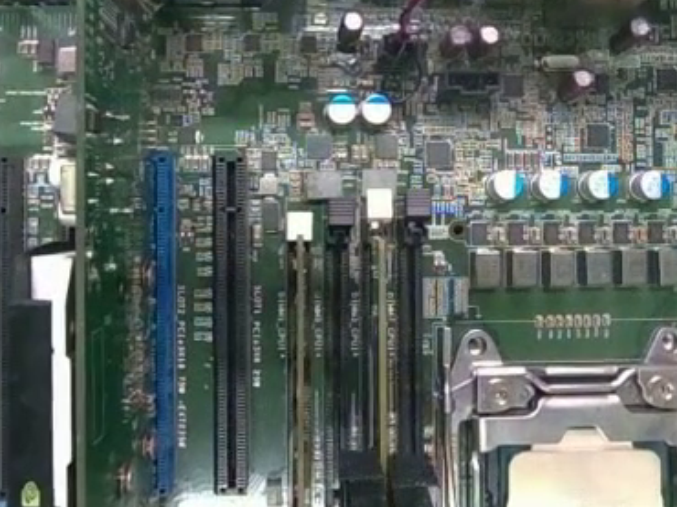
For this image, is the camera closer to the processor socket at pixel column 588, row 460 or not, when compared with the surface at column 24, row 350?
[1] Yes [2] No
[2]
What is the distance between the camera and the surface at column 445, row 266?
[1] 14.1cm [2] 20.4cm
[2]
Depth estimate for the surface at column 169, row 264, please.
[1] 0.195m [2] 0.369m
[1]
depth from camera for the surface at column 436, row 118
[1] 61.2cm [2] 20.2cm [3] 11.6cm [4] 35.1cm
[2]
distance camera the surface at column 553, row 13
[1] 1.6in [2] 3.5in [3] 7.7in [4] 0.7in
[3]
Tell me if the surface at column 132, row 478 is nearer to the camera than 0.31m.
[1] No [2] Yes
[2]
